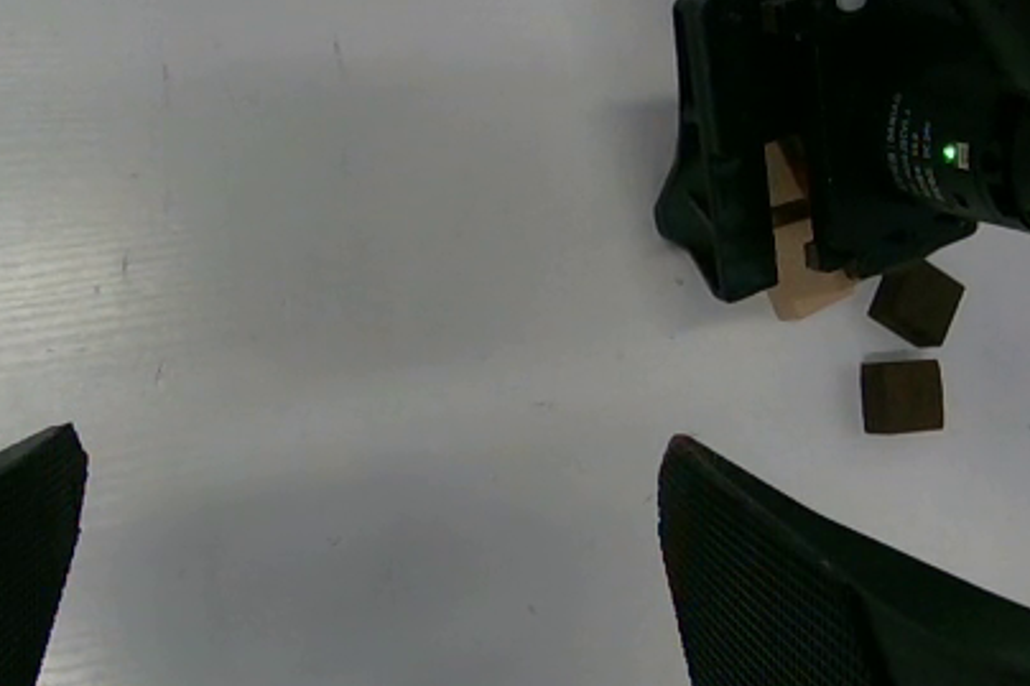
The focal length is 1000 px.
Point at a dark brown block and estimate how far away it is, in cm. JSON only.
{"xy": [903, 399], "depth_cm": 41.2}
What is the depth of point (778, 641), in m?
0.099
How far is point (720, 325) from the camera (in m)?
0.407
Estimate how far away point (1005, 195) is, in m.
0.254
